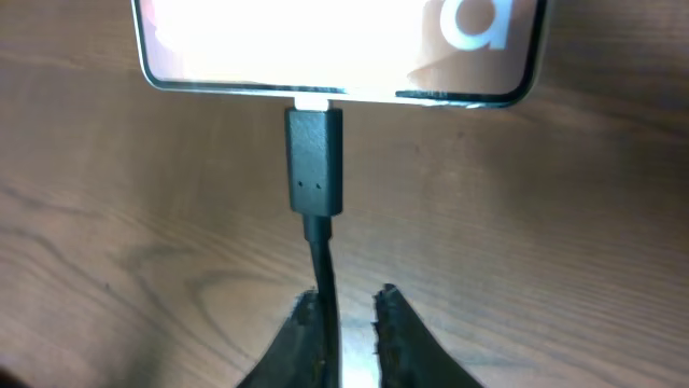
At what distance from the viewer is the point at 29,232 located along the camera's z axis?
437mm

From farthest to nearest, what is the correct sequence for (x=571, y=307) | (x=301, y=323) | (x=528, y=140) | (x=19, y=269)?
1. (x=19, y=269)
2. (x=528, y=140)
3. (x=571, y=307)
4. (x=301, y=323)

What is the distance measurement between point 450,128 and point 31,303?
0.507 metres

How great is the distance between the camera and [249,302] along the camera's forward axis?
0.321 m

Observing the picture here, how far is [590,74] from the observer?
0.275 metres

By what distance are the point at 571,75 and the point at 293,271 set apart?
28.4 centimetres

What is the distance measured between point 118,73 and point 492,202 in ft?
1.570

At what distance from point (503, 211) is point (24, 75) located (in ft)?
2.239

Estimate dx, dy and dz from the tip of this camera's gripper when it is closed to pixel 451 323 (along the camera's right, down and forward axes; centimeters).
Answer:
(8.4, 6.5, 17.0)

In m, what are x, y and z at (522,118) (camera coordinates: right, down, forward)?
(0.148, -0.061, 0.283)

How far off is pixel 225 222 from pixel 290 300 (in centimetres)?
10.4

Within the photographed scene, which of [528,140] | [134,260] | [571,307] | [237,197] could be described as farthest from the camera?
[134,260]

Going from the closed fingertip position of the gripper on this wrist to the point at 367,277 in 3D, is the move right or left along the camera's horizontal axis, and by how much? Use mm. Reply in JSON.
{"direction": "right", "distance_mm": 22}

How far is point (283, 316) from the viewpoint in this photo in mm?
308

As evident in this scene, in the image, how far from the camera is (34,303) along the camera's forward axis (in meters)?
0.406

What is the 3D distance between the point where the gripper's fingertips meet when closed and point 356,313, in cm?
20.4

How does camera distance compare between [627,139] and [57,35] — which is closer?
[627,139]

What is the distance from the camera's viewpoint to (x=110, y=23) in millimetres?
487

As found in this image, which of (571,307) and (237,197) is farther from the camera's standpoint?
(237,197)

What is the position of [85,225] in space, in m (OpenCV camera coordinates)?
(-0.303, 0.039, 0.410)

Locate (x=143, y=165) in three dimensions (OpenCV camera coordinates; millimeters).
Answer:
(-229, -31, 402)

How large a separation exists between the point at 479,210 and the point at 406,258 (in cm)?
7.0

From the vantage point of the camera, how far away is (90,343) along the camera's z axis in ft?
1.206

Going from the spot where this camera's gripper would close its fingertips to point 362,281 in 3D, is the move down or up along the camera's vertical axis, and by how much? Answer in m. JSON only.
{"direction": "down", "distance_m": 0.040}

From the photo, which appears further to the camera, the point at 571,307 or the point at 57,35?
the point at 57,35

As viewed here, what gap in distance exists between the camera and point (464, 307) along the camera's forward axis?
0.264m

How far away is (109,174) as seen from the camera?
0.417m
